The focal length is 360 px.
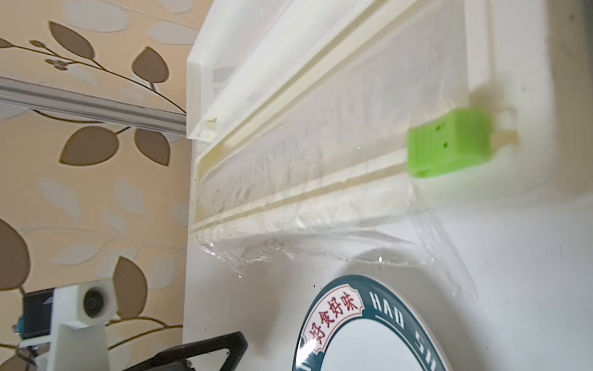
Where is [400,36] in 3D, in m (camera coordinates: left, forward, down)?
(-0.035, 0.118, -0.047)

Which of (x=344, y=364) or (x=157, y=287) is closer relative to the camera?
(x=344, y=364)

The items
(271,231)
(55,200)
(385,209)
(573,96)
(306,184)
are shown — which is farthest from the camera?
(55,200)

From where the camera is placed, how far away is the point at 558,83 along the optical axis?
6.4 cm

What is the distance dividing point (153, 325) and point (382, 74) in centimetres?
80.1

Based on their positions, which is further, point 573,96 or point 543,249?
point 543,249

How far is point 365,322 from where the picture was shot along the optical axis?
0.729 ft

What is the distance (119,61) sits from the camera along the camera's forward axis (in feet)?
2.311

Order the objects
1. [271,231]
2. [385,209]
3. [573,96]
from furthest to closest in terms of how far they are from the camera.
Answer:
[271,231], [385,209], [573,96]

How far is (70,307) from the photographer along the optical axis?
0.304m

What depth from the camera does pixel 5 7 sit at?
600mm

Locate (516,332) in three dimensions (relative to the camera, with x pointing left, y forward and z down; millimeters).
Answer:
(-91, 131, 57)

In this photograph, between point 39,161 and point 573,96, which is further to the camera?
point 39,161

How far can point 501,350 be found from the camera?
0.137 meters

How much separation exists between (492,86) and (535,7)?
0.056 feet

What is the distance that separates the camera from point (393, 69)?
0.397ft

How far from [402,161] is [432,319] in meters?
0.107

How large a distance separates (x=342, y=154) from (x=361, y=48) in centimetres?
4.0

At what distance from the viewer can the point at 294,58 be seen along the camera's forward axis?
0.191 metres

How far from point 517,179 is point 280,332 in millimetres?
299

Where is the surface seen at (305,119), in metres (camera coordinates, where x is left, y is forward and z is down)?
(-0.006, 0.160, -0.026)

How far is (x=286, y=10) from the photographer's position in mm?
188

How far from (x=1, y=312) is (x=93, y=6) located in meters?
0.494
